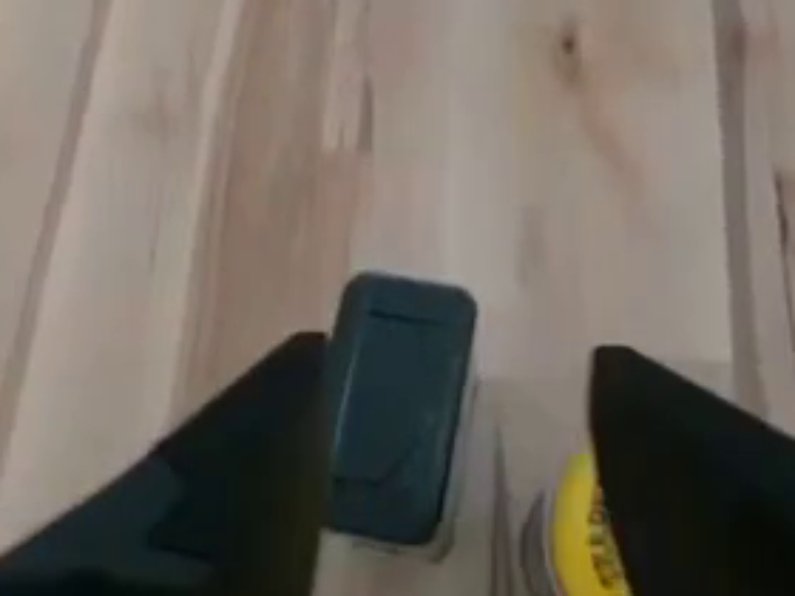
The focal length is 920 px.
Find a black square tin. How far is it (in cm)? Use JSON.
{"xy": [398, 410], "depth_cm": 20.0}
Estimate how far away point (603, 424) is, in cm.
10.1
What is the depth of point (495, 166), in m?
0.31
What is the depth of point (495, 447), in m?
0.27
